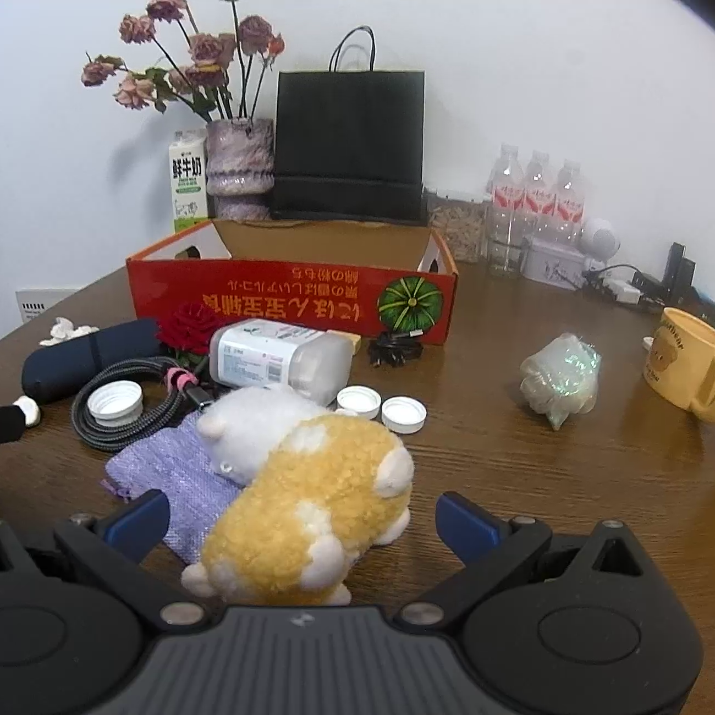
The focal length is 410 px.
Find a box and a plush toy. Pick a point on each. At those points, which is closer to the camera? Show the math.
Box: at (365, 279), depth ≈ 34.7 cm
Plush toy: at (329, 495), depth ≈ 15.1 cm
Comparison: 15.1 < 34.7
Closer: plush toy
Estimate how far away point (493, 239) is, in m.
0.585
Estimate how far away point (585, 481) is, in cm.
21.9
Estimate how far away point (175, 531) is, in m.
0.190
